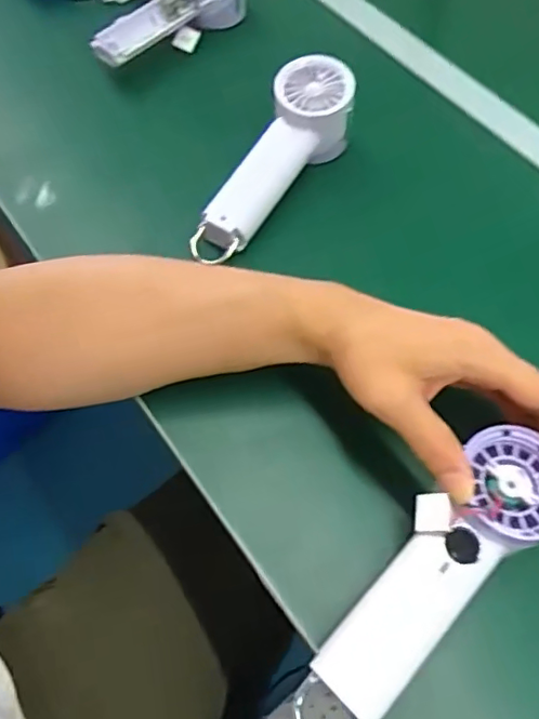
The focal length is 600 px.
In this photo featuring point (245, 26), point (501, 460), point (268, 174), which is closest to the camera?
point (501, 460)

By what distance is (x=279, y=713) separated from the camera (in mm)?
958

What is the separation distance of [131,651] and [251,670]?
0.274 meters

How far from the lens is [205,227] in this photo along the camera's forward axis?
18.05 inches

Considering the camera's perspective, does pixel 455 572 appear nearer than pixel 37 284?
Yes

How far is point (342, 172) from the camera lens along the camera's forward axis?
544mm

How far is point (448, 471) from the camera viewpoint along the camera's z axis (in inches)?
12.81

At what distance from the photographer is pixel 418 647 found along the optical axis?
12.33 inches

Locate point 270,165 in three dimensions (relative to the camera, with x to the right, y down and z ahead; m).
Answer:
(0.001, -0.151, 0.460)

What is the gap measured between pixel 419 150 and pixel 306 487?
0.304 m

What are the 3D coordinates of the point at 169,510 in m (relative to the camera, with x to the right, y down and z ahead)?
(-0.124, 0.186, 0.757)

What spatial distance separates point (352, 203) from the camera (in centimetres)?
54.1

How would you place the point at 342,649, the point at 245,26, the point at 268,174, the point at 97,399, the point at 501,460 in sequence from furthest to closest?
1. the point at 245,26
2. the point at 268,174
3. the point at 97,399
4. the point at 501,460
5. the point at 342,649

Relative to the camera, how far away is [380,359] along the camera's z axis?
0.336 metres

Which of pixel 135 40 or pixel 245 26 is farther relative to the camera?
pixel 245 26

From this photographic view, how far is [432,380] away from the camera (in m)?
0.332

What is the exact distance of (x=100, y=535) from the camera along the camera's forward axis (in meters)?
0.570

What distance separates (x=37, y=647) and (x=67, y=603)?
4.1cm

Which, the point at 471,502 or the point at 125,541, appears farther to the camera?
the point at 125,541

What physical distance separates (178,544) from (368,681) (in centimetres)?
49.0

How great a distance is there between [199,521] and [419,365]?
1.646ft

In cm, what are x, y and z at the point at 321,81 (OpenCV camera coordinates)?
(4.3, -22.8, 48.3)

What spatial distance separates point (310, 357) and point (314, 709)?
0.779m
